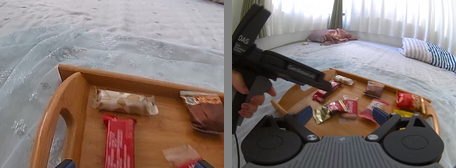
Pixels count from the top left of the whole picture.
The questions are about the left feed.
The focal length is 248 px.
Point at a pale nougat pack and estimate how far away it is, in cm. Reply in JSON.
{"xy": [124, 100], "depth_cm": 27.3}
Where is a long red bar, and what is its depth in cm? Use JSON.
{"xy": [118, 156], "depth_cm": 21.2}
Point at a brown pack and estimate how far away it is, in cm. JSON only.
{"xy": [207, 112], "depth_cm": 29.0}
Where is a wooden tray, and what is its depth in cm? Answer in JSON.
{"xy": [71, 107], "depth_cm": 24.3}
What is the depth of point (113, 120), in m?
0.246
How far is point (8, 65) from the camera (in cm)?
28.4
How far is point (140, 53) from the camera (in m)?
0.412
